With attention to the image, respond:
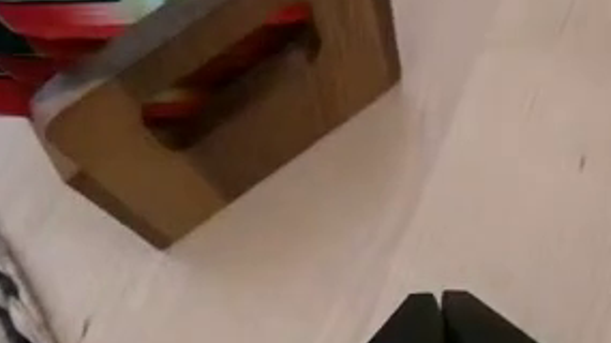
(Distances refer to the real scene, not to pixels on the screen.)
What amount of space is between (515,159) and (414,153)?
0.026 meters

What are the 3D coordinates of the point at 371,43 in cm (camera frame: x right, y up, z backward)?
(1.6, 3.1, -16.9)

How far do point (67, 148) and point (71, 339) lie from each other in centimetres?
6.3

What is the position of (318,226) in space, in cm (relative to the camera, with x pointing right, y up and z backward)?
(0.4, -1.4, -17.6)

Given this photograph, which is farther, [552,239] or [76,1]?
[552,239]

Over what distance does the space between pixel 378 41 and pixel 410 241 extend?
49 millimetres

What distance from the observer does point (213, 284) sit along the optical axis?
6.89 inches

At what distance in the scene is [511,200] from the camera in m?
0.168

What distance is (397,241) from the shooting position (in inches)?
6.70

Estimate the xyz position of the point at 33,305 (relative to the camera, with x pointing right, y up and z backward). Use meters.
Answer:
(-0.070, -0.035, -0.181)

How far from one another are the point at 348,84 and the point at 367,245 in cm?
4.0

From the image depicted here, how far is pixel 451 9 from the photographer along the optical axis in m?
0.194

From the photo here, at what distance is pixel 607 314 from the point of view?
153mm

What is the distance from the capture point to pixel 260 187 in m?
0.182

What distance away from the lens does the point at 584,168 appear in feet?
0.551

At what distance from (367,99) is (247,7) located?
0.055m

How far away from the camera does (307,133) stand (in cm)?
17.9

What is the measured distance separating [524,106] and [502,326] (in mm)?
102

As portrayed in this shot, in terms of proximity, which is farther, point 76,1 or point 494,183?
point 494,183

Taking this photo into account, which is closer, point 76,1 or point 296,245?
point 76,1

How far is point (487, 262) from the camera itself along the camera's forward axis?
0.163m
